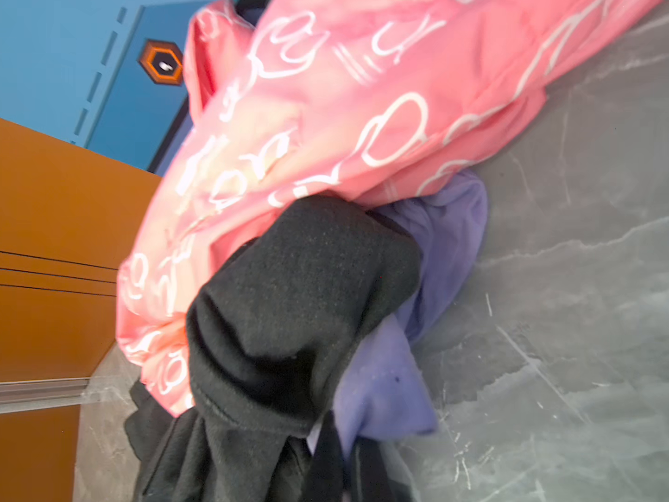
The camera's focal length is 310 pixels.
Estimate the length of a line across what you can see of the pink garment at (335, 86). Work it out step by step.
Real span ≈ 12.2 cm
Opposite edges: (269, 7), (424, 194)
Span in pixels = √((424 − 269)² + (194 − 7)²) = 243 px
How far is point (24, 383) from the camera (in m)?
0.659
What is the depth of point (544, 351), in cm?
15.4
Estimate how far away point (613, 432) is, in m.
0.133
